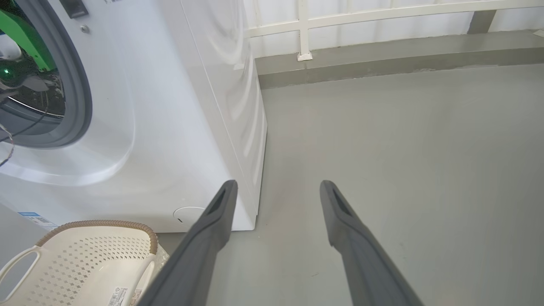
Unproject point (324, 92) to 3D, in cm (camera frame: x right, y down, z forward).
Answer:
(22.8, -24.5, 88.1)

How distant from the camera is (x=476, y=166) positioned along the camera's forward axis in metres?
0.488

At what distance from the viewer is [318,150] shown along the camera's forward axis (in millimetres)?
624

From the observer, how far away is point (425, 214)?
42.8 cm

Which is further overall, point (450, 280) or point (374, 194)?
point (374, 194)

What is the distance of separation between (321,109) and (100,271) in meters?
0.793

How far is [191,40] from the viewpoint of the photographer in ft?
0.742

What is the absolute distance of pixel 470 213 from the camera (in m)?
0.410

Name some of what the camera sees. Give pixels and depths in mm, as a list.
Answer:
- basket [102,255]: 448 mm
- grey gasket [83,97]: 256 mm
- machine [179,128]: 259 mm

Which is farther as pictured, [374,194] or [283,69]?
[283,69]

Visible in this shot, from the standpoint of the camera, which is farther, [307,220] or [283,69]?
[283,69]

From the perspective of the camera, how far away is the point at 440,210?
42.7cm

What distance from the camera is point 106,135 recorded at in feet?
0.980

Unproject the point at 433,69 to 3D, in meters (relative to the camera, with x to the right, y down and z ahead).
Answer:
(0.718, -0.356, 0.896)

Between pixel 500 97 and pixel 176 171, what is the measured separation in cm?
100.7

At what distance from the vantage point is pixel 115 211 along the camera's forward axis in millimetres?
415

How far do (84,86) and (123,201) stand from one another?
0.747 ft

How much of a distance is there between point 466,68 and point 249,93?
977 mm
